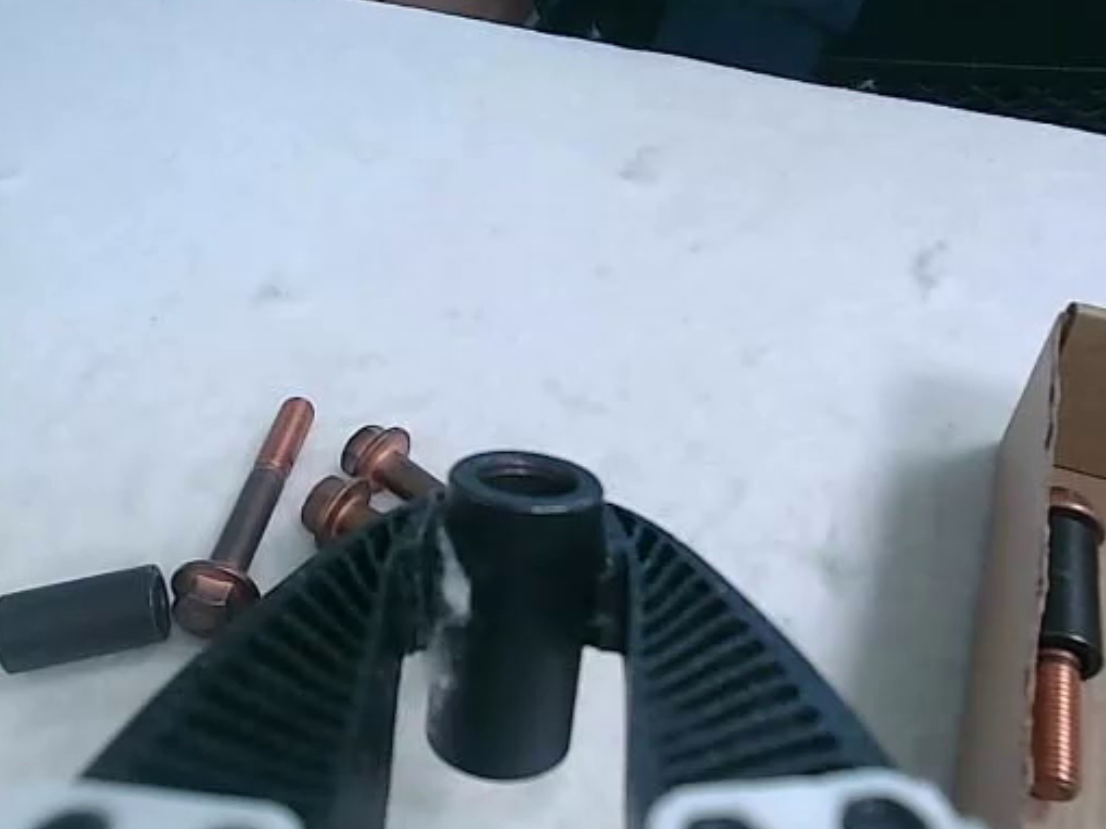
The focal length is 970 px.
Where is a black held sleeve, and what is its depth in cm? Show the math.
Location: (515, 595)
Opposite edges: (511, 779), (535, 454)
Span in pixels = sqrt((535 - 511)**2 + (779 - 454)**2) = 326 px
Physical span ~ 4.3 cm
Depth = focal length * physical span / span in pixels = 970 * 4.3 / 326 = 12.8 cm
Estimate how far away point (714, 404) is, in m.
0.28
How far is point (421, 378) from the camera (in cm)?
29.0
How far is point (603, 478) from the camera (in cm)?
26.2
